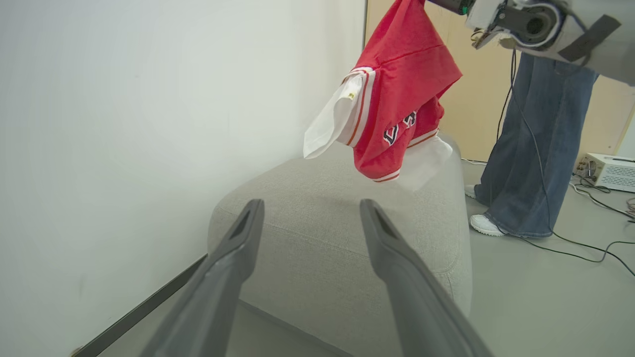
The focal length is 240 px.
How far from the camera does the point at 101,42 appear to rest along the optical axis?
1.505 feet

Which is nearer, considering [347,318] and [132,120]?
[347,318]

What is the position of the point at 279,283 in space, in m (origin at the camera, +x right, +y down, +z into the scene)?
(-0.072, 0.210, 0.462)

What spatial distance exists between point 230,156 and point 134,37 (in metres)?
0.406

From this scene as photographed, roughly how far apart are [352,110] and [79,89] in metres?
0.529

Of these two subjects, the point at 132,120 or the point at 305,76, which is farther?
the point at 305,76

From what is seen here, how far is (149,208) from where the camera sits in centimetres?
61.3

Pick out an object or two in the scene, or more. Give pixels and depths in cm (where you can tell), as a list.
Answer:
- seat [322, 237]: 43.3 cm
- hanging garment [397, 99]: 29.1 cm
- white box [607, 171]

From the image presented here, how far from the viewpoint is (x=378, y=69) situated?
28.3 cm

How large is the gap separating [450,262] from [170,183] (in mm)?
673

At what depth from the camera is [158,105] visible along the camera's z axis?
0.581m

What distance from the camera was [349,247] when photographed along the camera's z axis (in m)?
0.410

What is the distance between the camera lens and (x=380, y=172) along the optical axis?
33.2 centimetres

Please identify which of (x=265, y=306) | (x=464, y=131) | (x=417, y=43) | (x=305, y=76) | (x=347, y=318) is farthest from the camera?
(x=464, y=131)

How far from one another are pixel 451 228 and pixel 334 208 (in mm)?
212

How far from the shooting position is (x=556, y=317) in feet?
1.862

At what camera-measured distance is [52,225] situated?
444mm

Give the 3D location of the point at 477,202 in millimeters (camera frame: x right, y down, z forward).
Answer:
(702, 128, 1054)
